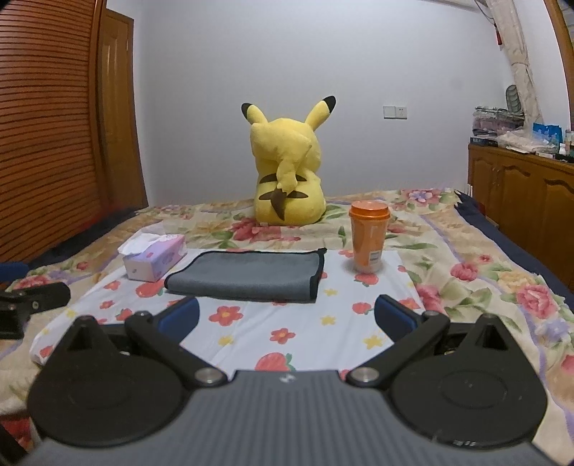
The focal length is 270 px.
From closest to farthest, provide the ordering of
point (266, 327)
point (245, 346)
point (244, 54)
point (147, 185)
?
point (245, 346)
point (266, 327)
point (244, 54)
point (147, 185)

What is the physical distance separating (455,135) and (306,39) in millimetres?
1269

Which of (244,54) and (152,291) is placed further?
(244,54)

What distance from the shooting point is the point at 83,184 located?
0.834 metres

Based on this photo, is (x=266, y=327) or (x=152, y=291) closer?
(x=266, y=327)

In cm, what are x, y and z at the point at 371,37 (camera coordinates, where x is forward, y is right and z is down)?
(140.8, 58.0, -138.9)

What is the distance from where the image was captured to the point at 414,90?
4.946ft

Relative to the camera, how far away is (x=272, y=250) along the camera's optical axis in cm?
71.4

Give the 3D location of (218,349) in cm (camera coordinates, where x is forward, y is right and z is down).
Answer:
(34.8, -10.1, 16.4)

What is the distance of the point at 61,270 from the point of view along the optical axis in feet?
1.820

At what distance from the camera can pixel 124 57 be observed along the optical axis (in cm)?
147.9

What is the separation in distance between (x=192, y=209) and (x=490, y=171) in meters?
1.789

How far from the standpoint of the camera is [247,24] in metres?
1.465

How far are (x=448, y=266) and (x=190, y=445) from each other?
643 millimetres

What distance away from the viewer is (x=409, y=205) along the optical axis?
0.976 meters

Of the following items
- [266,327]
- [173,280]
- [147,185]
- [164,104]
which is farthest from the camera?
[147,185]

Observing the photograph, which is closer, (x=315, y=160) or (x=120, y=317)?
(x=120, y=317)

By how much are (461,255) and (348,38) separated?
165.7 centimetres

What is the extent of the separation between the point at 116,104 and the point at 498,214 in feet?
9.142

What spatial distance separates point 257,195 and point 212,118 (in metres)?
1.219

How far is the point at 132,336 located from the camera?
74mm

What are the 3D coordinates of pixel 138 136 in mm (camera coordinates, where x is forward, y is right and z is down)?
(1861, -1260, -836)

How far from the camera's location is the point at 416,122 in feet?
5.227
